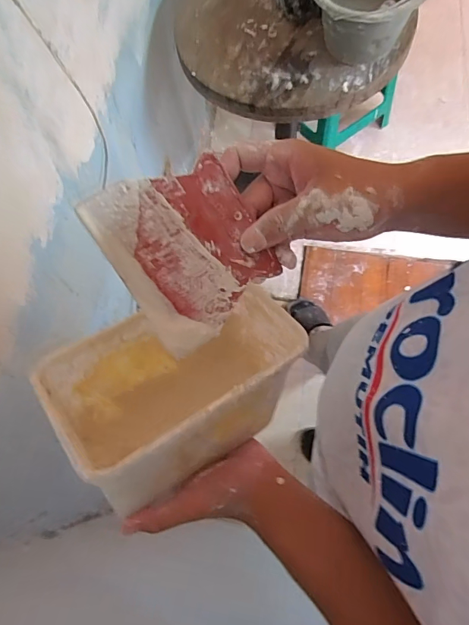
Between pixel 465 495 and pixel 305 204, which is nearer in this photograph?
pixel 465 495

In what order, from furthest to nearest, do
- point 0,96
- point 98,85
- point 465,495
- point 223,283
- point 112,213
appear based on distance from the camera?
point 98,85, point 0,96, point 223,283, point 112,213, point 465,495

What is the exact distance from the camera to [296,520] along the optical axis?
37.9 cm

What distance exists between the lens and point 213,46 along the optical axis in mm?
1098

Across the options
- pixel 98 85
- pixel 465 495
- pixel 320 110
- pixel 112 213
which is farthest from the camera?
pixel 320 110

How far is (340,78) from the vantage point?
3.111 ft

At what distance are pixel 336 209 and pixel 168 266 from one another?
0.398ft

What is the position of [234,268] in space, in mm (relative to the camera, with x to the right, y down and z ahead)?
(0, -33, 307)

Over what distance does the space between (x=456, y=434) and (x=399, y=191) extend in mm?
166

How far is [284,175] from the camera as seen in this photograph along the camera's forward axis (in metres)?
0.30

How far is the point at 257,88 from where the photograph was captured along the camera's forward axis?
0.96 metres

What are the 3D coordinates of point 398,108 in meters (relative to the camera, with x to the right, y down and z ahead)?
(0.656, -0.822, 1.656)

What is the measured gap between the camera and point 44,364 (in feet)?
1.03

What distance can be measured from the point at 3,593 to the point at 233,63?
1.12 m

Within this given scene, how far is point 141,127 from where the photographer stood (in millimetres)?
1185

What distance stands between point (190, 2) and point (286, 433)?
147.3 centimetres

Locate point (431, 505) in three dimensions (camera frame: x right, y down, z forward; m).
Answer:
(0.110, 0.108, 0.245)

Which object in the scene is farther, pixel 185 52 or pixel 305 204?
pixel 185 52

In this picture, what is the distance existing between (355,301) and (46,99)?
1176 mm

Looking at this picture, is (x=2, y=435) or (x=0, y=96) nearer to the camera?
(x=0, y=96)

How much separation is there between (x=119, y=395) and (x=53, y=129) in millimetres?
578

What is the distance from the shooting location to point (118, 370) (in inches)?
14.48

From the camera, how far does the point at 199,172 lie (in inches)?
11.64
